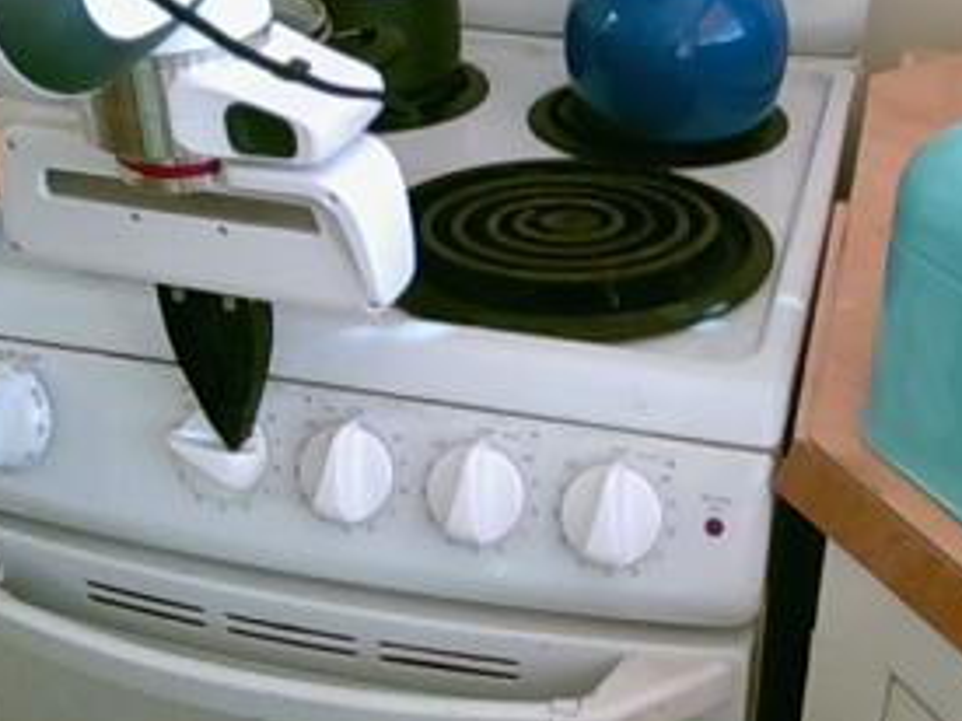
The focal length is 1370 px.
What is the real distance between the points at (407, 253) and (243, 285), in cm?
7.8
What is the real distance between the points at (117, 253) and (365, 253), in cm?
13.2
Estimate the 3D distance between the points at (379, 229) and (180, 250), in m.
0.103
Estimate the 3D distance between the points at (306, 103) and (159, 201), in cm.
10.2
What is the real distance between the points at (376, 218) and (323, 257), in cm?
3.3
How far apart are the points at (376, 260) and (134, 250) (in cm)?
12.5
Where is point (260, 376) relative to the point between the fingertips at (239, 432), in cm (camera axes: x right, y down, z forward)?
1.4, -2.9, -1.4
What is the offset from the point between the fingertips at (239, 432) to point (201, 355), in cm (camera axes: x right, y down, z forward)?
-1.0, -4.0, -3.3
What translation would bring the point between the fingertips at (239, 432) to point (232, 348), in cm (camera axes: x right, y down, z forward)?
0.7, -4.4, -4.1
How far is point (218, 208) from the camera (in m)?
0.609
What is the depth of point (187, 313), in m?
0.652
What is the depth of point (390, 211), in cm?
59.7
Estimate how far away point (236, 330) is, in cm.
64.8
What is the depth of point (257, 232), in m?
0.606
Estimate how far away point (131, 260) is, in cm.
63.6
